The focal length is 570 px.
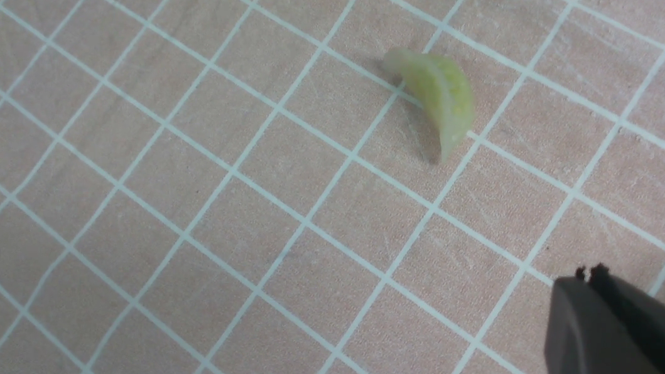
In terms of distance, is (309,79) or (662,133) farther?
(309,79)

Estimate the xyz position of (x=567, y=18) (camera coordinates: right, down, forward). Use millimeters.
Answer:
(117, -84, 280)

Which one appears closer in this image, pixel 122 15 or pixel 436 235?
pixel 436 235

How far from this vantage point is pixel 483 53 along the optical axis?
28.7cm

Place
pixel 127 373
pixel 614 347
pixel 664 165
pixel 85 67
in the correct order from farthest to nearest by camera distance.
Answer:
1. pixel 85 67
2. pixel 127 373
3. pixel 664 165
4. pixel 614 347

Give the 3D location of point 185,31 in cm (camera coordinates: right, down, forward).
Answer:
(-8.4, -8.9, 33.2)

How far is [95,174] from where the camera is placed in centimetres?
32.2

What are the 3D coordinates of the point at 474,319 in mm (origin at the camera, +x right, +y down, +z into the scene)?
(64, 60, 255)

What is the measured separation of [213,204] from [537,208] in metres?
0.162

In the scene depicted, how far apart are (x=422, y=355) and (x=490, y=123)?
115 millimetres

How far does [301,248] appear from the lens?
0.283 meters

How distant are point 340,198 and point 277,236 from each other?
0.037 m

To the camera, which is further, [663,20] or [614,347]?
[663,20]

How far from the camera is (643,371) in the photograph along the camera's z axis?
80 millimetres

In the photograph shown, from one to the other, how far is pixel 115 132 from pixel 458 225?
196 mm

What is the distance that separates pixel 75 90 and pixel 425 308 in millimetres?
236

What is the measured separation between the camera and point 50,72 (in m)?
0.348

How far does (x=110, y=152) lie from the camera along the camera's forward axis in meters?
0.324

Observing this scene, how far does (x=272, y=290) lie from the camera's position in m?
0.281

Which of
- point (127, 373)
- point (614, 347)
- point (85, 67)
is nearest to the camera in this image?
point (614, 347)

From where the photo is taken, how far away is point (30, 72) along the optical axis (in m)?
0.351

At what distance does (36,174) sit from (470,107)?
24.2 cm

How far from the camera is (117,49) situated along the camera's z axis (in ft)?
1.116
